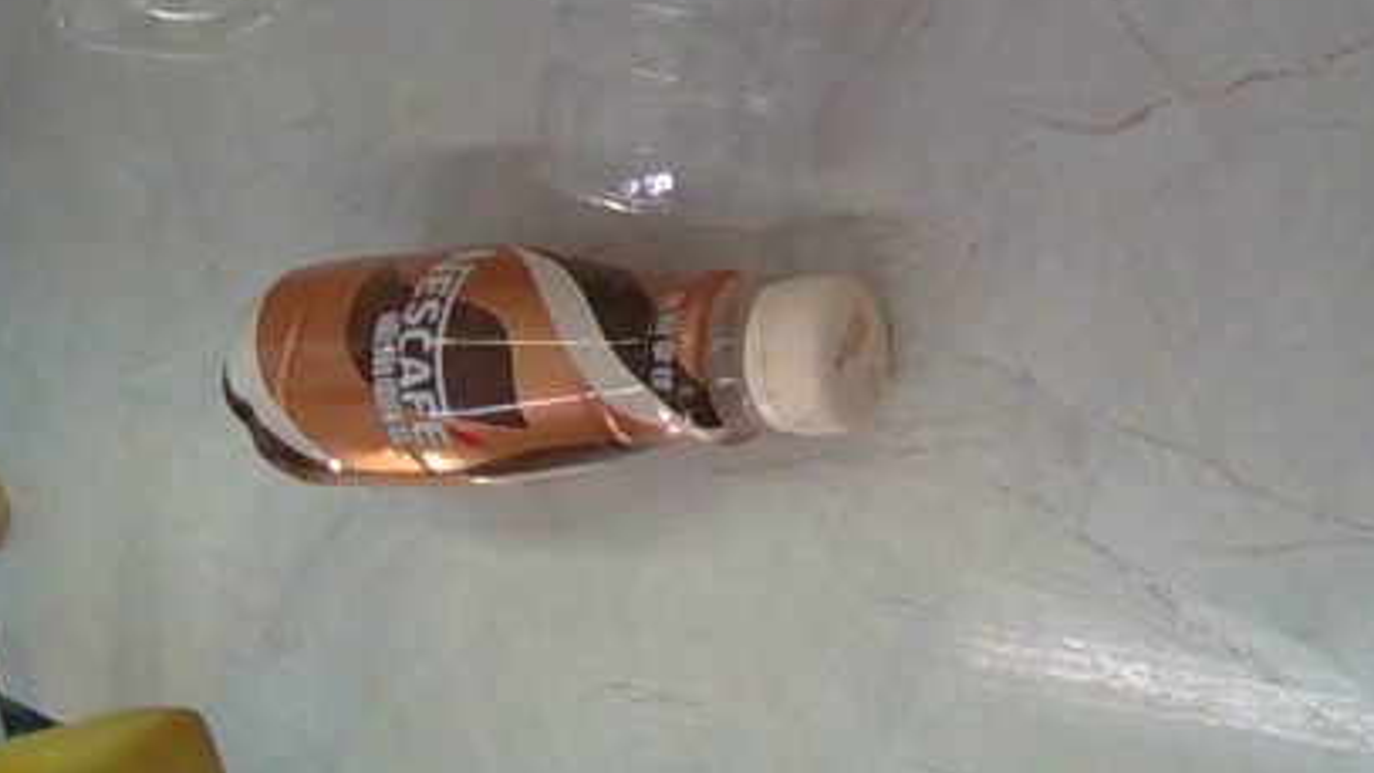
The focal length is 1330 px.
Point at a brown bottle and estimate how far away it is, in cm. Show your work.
Position in the image: (508, 366)
Edge pixels: (549, 254), (564, 466)
Span in the image = √((564 - 549)² + (466 - 254)²) = 213 px
Physical span ≈ 4.7 cm
Depth = focal length · physical span / span in the image = 1330 · 4.7 / 213 = 29.3 cm
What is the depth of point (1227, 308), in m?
0.24
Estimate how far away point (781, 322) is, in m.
0.26
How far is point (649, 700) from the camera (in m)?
0.34
